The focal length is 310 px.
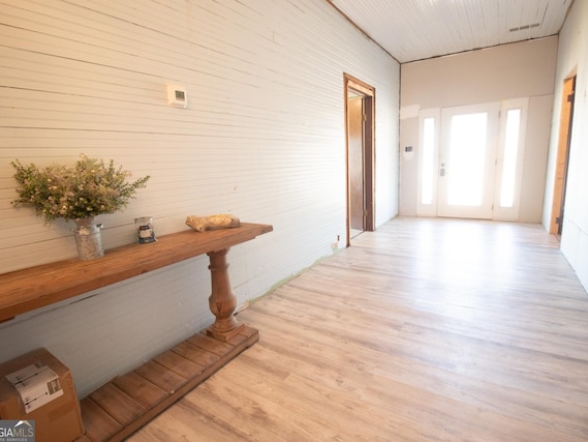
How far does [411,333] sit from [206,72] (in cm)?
242

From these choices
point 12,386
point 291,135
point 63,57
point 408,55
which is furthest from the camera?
point 408,55

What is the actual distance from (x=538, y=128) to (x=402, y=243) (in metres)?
3.35

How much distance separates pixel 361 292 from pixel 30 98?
2736 millimetres

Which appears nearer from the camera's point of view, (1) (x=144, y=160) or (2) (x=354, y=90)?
(1) (x=144, y=160)

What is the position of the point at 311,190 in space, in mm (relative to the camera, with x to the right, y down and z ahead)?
(209, -353, 3663)

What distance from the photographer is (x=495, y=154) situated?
18.7ft

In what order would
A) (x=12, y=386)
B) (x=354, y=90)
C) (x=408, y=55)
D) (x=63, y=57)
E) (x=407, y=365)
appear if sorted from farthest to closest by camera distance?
(x=408, y=55) > (x=354, y=90) > (x=407, y=365) > (x=63, y=57) > (x=12, y=386)

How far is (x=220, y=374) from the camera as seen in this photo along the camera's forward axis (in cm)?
194

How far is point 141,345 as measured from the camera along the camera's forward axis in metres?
1.99

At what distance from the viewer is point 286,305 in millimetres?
2810

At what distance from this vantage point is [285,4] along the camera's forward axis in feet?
9.84

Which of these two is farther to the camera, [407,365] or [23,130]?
[407,365]

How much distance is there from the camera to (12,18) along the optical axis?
1.41 meters

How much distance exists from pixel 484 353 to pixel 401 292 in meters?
1.00

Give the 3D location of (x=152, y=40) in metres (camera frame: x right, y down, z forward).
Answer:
(-0.87, -1.11, 1.93)

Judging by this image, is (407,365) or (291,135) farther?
(291,135)

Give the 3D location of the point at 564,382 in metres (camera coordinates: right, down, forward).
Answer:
(1.50, 0.89, 1.70)

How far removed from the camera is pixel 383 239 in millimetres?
4896

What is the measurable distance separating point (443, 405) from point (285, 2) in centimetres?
347

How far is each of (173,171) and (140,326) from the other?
1019 millimetres

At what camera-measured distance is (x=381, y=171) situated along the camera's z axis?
571 cm

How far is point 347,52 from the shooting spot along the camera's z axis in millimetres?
4213
